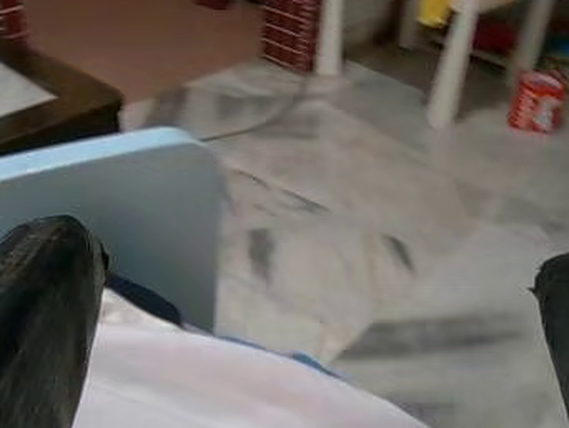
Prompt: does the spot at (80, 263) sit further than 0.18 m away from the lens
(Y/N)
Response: N

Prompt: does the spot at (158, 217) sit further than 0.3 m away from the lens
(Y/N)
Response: Y

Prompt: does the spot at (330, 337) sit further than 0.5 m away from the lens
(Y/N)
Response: Y

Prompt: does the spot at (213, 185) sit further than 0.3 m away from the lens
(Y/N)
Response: Y

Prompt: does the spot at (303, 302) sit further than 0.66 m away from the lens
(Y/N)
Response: Y

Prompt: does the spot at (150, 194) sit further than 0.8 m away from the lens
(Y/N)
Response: N

